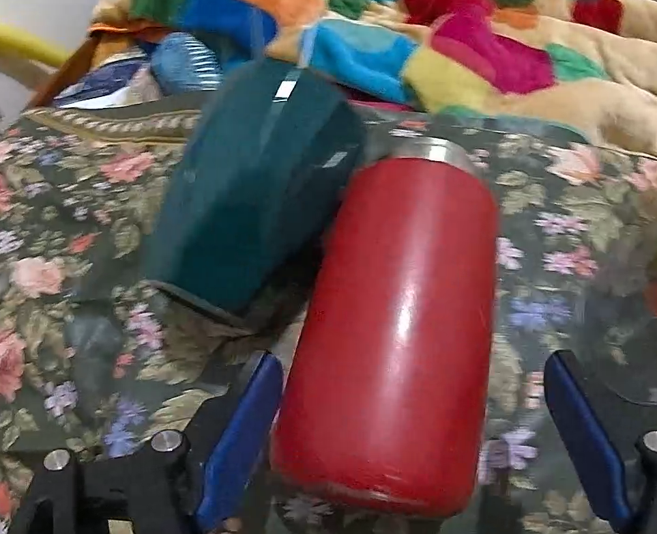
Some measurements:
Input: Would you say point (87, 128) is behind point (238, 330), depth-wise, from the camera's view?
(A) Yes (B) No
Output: A
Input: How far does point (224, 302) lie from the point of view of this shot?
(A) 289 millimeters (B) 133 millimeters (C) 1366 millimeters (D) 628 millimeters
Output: B
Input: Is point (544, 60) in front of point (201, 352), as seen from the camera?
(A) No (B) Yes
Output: A
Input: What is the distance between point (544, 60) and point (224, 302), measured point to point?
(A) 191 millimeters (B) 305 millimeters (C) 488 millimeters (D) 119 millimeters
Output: C
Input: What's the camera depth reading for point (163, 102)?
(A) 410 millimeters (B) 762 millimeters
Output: A
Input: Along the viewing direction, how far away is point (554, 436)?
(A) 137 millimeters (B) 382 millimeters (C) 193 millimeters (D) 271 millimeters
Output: A
